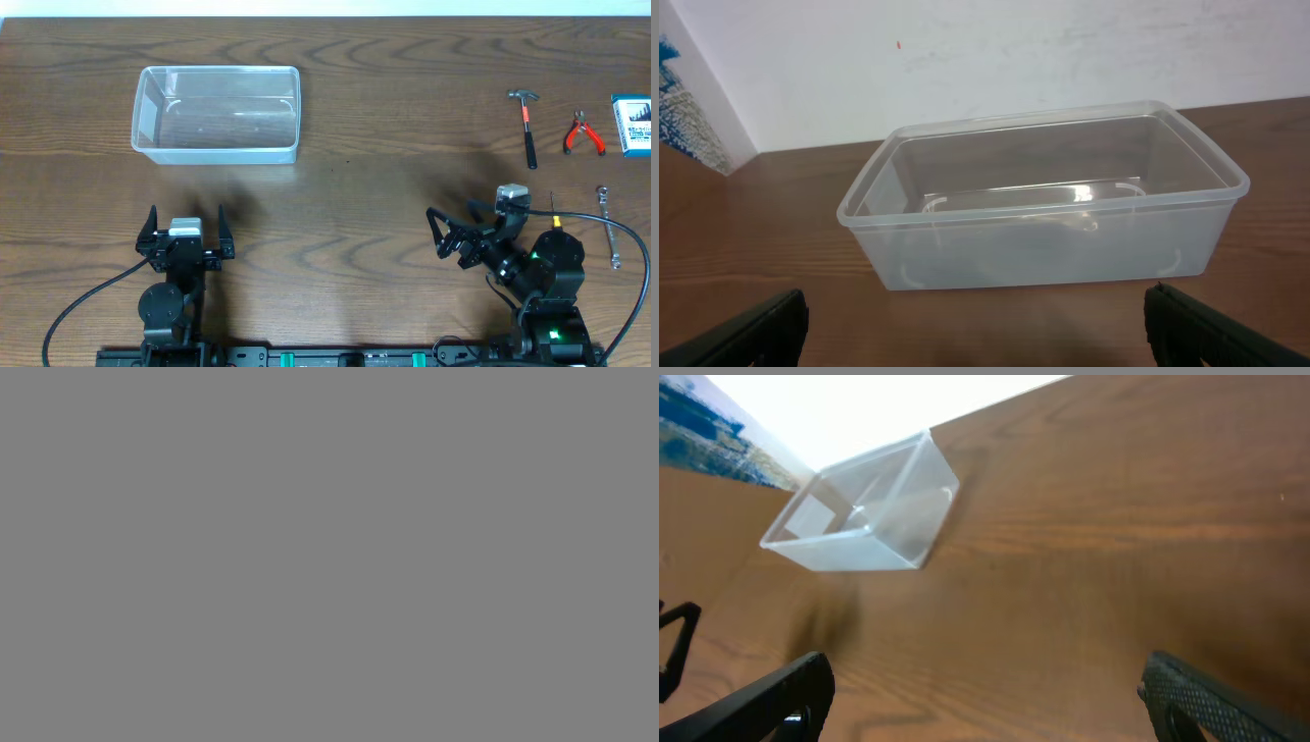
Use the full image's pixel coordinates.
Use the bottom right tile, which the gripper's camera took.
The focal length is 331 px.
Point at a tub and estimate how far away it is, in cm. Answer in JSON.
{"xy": [852, 548], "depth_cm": 42.6}
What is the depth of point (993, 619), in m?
0.328
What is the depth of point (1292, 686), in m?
0.188
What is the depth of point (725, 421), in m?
0.814
